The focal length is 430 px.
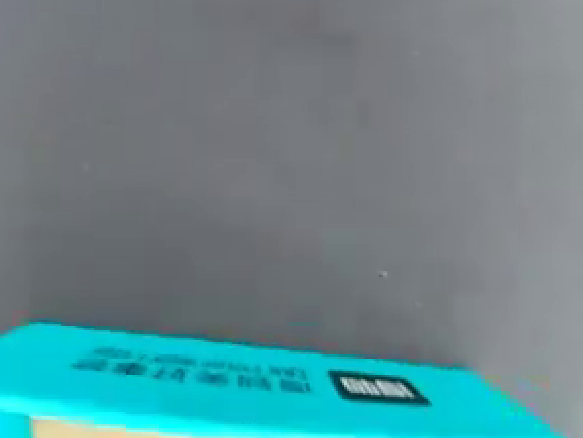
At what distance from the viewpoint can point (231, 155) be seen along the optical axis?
1.015 feet

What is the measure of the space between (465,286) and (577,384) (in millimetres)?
176

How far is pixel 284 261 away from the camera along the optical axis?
0.310 meters

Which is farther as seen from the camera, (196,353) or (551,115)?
(551,115)

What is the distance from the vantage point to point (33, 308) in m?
0.288

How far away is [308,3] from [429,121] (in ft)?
0.430

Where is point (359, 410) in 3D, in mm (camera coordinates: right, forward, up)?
(37, 203, -95)

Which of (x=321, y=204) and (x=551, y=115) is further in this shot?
(x=551, y=115)

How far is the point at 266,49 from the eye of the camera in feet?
1.037

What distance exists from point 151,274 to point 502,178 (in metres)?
0.290

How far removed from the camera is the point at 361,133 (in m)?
0.320

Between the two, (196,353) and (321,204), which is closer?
(196,353)

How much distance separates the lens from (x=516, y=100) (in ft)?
1.107

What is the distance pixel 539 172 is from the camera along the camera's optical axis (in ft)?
1.105

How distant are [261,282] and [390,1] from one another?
26.0 cm

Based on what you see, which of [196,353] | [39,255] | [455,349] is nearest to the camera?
[196,353]

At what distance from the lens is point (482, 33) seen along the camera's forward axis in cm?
33.7

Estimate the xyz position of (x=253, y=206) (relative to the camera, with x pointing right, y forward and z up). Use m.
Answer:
(-0.027, 0.309, 0.009)

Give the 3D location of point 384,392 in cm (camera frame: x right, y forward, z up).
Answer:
(5.7, 23.6, -9.8)

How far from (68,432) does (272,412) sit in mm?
208

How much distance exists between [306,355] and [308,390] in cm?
7.2

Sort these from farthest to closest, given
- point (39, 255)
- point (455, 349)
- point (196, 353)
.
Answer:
point (455, 349), point (39, 255), point (196, 353)

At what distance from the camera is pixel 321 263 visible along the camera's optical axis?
0.312 meters
